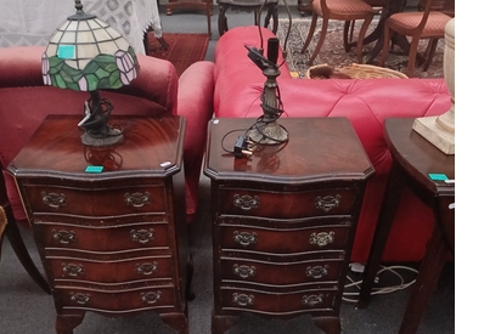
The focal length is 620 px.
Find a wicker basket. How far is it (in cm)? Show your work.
Location: (369, 72)
Opposite edges: (336, 69), (407, 77)
Apparent size = √((407 − 336)² + (77 − 69)²) = 71 px
True size ≈ 35.4 cm
Depth = focal length × true size ÷ apparent size = 620 × 35.4 ÷ 71 = 309.1 cm
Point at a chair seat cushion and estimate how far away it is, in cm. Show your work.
Location: (415, 21)
Opposite edges: (388, 22), (446, 23)
Apparent size = √((446 − 388)² + (23 − 22)²) = 58 px
True size ≈ 40.4 cm
Depth = focal length × true size ÷ apparent size = 620 × 40.4 ÷ 58 = 431.9 cm
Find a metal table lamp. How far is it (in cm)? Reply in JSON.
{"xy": [90, 69], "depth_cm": 186.5}
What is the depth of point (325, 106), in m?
2.266
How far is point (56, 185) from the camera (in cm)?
195.1
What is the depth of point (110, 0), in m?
3.534
